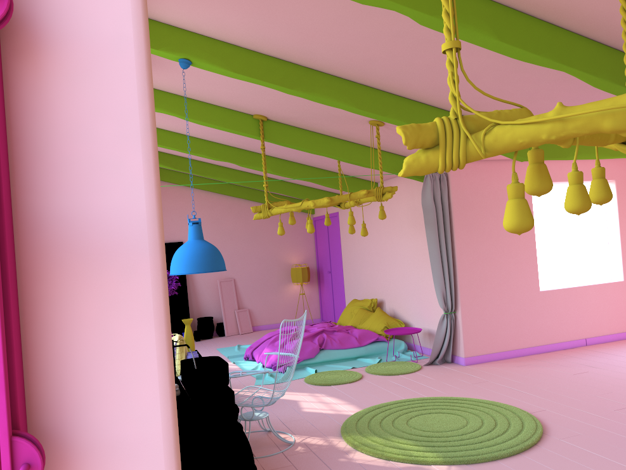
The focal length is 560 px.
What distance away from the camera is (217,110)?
7.35 meters

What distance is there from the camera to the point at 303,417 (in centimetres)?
615

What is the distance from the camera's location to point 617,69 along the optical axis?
4.27 meters

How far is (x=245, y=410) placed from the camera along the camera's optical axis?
6.58 metres

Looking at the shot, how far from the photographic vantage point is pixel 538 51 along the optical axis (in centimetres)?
403

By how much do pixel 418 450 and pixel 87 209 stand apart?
457 cm

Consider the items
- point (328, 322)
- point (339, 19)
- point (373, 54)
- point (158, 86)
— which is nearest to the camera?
point (339, 19)

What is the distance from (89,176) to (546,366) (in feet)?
25.8

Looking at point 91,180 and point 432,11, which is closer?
point 91,180

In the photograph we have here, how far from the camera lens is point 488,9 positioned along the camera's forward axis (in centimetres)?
391

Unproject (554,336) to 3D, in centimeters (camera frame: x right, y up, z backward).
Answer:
(368, -154, -855)

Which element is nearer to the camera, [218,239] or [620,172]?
[620,172]

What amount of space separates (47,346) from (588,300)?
9312 millimetres

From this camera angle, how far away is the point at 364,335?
9.31m

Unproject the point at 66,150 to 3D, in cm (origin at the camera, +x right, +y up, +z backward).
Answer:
(-35, 12, -80)

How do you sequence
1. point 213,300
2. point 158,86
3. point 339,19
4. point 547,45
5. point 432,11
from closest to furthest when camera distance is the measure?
point 432,11 → point 547,45 → point 339,19 → point 158,86 → point 213,300

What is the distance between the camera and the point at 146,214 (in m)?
0.83

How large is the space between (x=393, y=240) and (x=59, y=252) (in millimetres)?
9220

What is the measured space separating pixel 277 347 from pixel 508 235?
3983 millimetres

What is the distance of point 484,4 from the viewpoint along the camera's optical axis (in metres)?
3.90

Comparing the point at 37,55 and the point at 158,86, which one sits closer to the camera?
the point at 37,55

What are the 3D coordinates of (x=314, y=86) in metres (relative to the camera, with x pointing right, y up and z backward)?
(0.02, 1.49, -5.64)

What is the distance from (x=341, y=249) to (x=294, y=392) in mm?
5286
